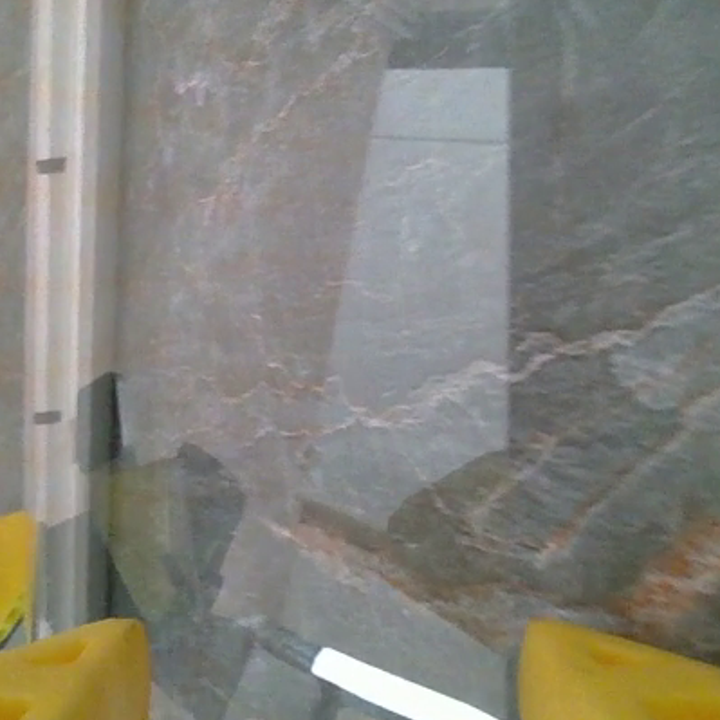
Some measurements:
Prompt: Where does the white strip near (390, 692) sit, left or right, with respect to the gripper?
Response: right

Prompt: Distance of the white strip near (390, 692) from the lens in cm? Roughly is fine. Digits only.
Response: 13

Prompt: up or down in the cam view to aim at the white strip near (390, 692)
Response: down

